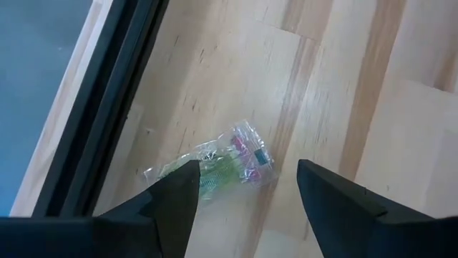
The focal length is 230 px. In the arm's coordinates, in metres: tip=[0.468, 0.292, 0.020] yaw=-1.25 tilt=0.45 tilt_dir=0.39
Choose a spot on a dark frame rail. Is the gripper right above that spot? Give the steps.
Dark frame rail: at (100, 114)
Where the gripper would land: (249, 168)
Offset right in the picture: about -0.080 m
Offset up in the picture: about 0.030 m
Picture right, in the arm's axes = (cos(yaw), sin(yaw)) = (cos(-1.25), sin(-1.25)) = (0.315, -0.949)
Picture up, in the arm's axes = (-sin(yaw), cos(yaw)) = (0.949, 0.315)
Move = offset right * picture right + offset up * picture up = -0.080 * (0.315, -0.949) + 0.030 * (0.949, 0.315) = (0.003, 0.085) m
Target = tip + move = (0.468, 0.292) + (0.003, 0.085) = (0.471, 0.377) m
Distance to move = sqrt(0.003^2 + 0.085^2) = 0.085 m
Lined up (within 0.02 m)? 0.085 >= 0.02, so no
